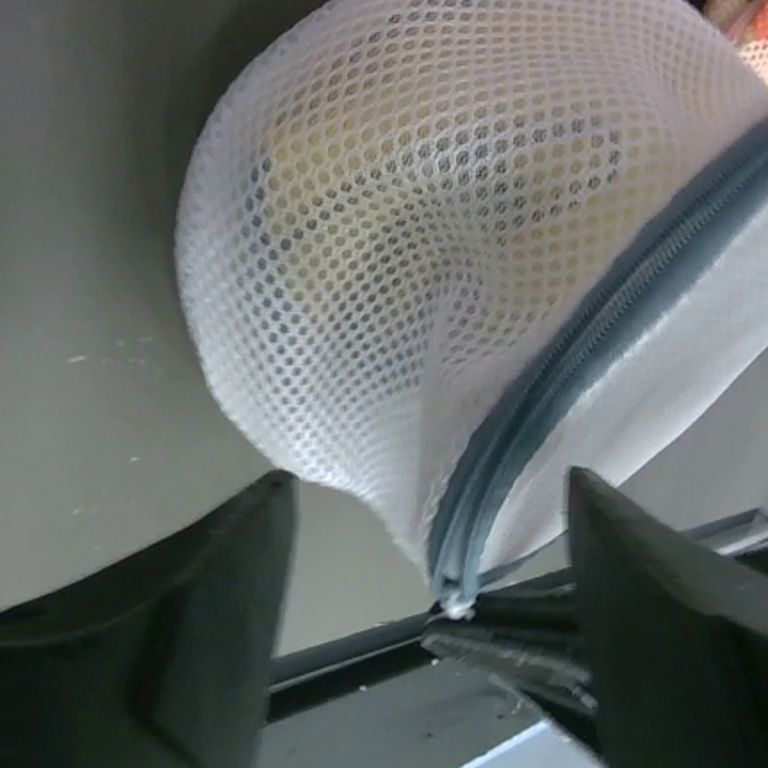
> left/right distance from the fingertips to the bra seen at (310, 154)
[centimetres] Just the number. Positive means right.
-2.4
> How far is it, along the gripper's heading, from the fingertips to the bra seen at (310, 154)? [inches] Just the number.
1.8
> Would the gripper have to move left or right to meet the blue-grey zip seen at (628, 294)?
right
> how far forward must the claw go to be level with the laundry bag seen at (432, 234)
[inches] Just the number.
1.5
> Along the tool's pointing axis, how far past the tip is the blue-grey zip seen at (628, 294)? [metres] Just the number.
0.016
